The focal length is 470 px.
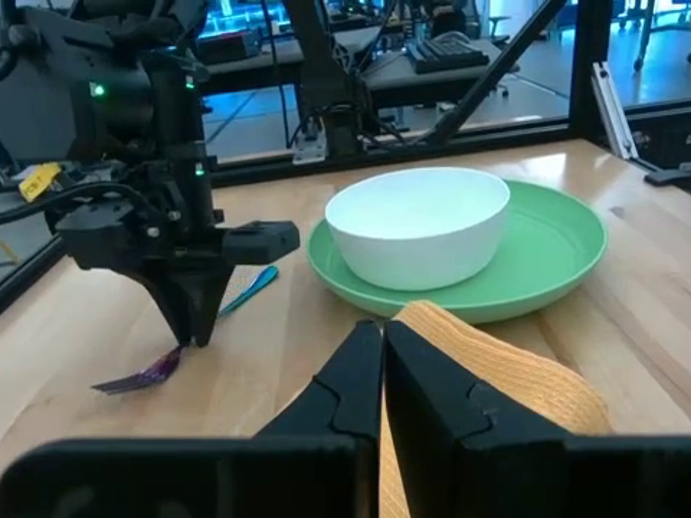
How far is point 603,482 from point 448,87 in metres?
1.107

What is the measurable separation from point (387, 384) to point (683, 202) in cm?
52.7

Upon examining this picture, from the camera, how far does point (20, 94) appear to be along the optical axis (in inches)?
9.48

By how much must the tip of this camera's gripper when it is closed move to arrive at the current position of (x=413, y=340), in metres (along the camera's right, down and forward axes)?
(0.005, -0.004, -0.016)

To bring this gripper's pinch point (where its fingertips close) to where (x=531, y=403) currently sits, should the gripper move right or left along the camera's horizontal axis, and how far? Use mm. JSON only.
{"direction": "right", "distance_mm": 74}

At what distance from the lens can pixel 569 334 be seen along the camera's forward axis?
1.067ft

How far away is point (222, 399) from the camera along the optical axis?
1.028 ft

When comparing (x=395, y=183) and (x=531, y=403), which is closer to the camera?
(x=531, y=403)

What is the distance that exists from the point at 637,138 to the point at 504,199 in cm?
49.7

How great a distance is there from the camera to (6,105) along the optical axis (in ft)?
0.803

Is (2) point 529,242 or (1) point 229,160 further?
(1) point 229,160

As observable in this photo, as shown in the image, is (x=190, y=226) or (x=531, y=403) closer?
(x=531, y=403)

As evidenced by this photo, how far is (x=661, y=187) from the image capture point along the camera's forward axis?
0.519m

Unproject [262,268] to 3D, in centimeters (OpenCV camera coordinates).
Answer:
(-8.5, 1.0, 47.6)

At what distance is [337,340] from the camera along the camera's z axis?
1.167 ft

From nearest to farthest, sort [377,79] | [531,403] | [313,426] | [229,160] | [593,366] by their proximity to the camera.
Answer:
[313,426] → [531,403] → [593,366] → [229,160] → [377,79]

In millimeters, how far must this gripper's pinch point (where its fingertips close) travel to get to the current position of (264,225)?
233

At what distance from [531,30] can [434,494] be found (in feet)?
2.427

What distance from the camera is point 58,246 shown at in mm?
580

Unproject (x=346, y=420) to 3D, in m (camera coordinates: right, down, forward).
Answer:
(0.000, 0.021, 0.061)

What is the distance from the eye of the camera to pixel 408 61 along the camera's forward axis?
3.851 ft

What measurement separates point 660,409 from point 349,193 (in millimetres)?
292

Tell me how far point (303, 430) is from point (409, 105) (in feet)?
3.612

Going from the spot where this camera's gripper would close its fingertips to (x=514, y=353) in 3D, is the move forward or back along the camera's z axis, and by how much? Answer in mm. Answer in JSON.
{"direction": "forward", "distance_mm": 121}

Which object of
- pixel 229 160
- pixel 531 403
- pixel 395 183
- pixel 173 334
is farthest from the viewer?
pixel 229 160

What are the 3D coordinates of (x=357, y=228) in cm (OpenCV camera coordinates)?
(1.1, -2.8, 43.0)

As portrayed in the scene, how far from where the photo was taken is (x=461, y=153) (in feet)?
2.386
